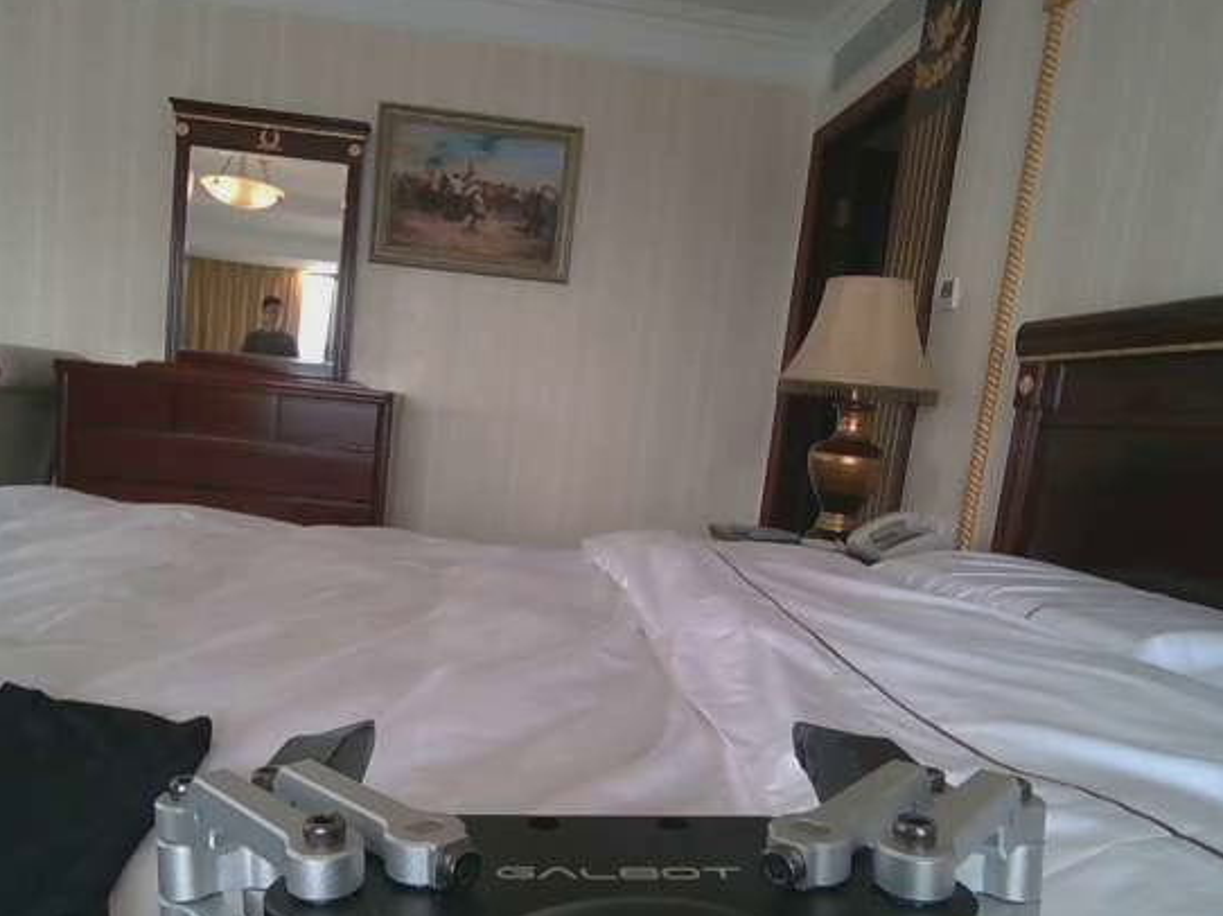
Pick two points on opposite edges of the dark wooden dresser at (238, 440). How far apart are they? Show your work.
True span ≈ 113.8 cm
Endpoints: (62, 418), (386, 459)
Apparent span = √((386 − 62)² + (459 − 418)²) = 327 px
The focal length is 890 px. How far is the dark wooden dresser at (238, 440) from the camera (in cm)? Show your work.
Depth = focal length × true span ÷ apparent span = 890 × 113.8 ÷ 327 = 309.7 cm
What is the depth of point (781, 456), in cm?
369.6
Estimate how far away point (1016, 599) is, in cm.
136.8
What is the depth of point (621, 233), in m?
3.620
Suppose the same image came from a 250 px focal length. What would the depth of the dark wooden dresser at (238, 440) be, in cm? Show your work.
Depth = focal length × true span ÷ apparent span = 250 × 113.8 ÷ 327 = 87.0 cm
